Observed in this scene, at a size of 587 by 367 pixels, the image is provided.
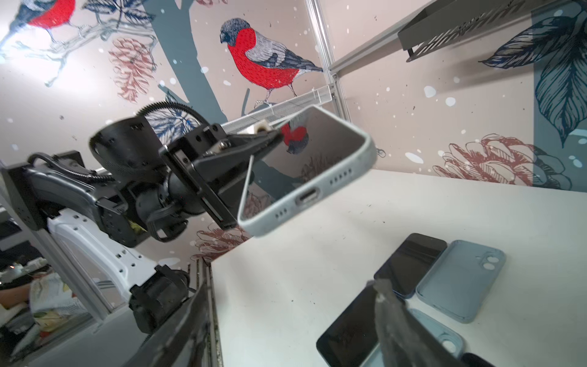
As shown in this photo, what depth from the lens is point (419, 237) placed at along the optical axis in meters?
0.435

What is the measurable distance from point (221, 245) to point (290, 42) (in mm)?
755

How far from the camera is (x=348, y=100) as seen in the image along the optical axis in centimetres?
85.6

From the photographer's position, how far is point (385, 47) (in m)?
0.639

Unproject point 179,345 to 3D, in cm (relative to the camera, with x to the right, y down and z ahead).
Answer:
(-3.9, 5.3, 7.1)

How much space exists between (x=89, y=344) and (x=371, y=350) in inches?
27.44

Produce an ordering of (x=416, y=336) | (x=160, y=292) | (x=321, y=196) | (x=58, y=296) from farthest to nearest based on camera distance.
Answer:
(x=58, y=296) > (x=160, y=292) > (x=321, y=196) > (x=416, y=336)

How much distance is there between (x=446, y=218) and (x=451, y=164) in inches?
8.65

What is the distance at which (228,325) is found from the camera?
0.424 metres

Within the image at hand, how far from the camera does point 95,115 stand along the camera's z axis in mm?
574

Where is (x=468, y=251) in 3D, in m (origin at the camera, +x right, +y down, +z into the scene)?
(0.318, 0.120, 0.373)

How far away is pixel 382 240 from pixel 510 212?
0.829 ft

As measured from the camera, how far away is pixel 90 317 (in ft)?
2.096

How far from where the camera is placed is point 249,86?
73.9 centimetres

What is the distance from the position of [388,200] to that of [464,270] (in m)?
0.285

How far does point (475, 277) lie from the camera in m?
0.329

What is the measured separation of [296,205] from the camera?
0.091 m

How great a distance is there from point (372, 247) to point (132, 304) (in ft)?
1.554

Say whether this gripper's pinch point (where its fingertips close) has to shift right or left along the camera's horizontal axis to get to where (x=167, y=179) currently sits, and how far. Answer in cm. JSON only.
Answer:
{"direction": "left", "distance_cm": 13.4}

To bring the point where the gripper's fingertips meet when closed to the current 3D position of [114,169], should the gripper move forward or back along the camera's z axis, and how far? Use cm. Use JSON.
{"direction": "forward", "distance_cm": 13.4}

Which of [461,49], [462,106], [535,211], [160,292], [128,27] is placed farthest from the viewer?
[128,27]

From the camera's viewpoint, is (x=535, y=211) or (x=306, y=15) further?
(x=306, y=15)

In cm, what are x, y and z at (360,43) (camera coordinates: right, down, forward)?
(23.1, -43.3, 69.9)

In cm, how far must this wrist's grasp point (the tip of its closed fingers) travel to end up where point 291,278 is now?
41.6

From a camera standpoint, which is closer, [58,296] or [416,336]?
[416,336]

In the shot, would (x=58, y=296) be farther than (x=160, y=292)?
Yes

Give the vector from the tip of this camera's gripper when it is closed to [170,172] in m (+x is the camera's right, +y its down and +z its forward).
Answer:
(-0.132, -0.058, 0.130)
